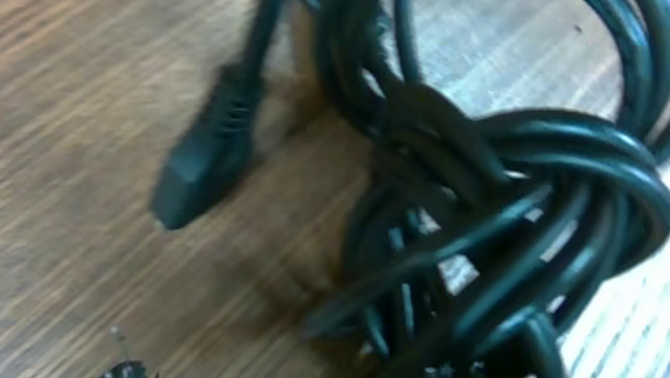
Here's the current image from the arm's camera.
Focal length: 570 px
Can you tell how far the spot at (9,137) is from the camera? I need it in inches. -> ~5.1 in.
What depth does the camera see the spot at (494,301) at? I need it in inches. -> ~3.9 in.
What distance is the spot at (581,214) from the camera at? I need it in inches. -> ~4.2 in.
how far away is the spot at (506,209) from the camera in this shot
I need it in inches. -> ~4.0 in.
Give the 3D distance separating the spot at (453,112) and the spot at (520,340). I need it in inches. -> ~1.7 in.
